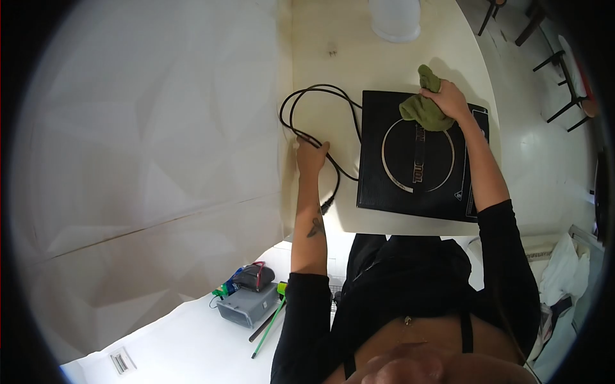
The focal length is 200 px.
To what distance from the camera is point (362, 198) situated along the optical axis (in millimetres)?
438

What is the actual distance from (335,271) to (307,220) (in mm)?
1264

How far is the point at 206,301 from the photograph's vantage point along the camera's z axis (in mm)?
1537

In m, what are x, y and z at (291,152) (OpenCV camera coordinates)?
(-0.048, -0.119, 0.523)

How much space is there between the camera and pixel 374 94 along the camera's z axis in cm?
38.7

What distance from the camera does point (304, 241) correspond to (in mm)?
386

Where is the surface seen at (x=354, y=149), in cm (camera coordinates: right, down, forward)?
(11.9, -12.4, 49.9)

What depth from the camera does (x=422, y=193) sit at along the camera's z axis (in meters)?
0.379

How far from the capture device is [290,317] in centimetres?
30.0

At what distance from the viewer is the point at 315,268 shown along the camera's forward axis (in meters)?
0.377

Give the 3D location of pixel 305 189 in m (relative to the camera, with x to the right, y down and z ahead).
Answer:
(-0.009, -0.017, 0.433)

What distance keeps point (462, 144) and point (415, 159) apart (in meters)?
0.121

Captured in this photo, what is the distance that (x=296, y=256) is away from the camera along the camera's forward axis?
14.90 inches

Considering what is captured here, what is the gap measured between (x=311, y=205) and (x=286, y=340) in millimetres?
273

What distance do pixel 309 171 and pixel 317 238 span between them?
0.486 feet

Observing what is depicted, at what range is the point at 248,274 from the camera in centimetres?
169.1
